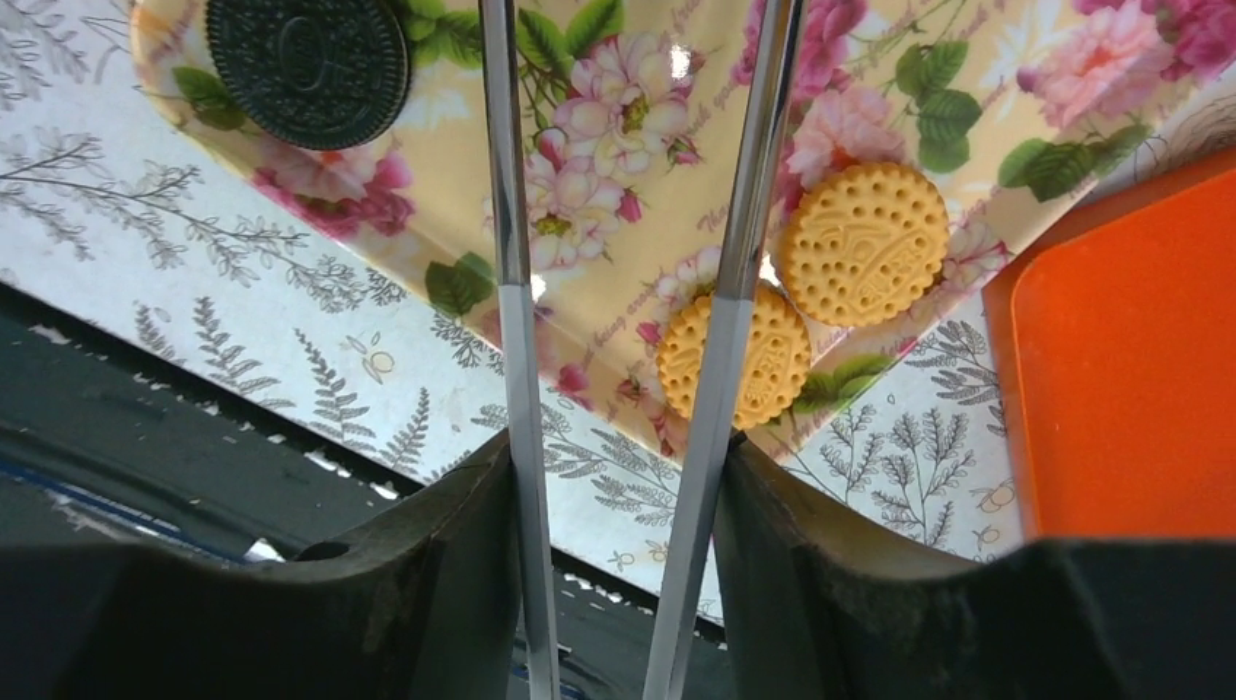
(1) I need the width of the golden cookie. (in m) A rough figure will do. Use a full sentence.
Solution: The golden cookie is roughly 0.05m across.
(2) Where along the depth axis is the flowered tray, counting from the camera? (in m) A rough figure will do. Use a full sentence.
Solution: From where the picture was taken, the flowered tray is about 0.17m away.
